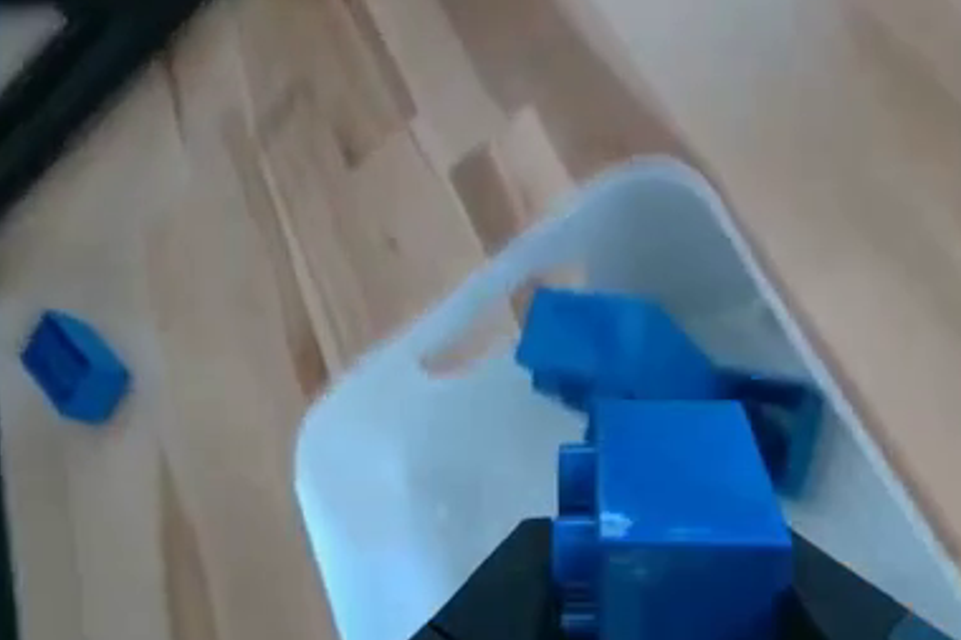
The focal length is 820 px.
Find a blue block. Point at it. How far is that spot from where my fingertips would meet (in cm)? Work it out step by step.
Where the fingertips would meet: at (639, 552), depth ≈ 10.9 cm
Blue block: at (69, 357), depth ≈ 41.2 cm
Ahead = object depth − fingertip depth = 41.2 − 10.9 = 30.3 cm
Right of the fingertips ≈ -25.8 cm
Down from the fingertips ≈ -4.6 cm
Distance = √(ahead² + right² + down²) = √(30.3² + (-25.8)² + (-4.6)²) = 40.1 cm
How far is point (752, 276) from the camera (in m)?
0.203
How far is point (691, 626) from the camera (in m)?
0.083
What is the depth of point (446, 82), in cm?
35.8
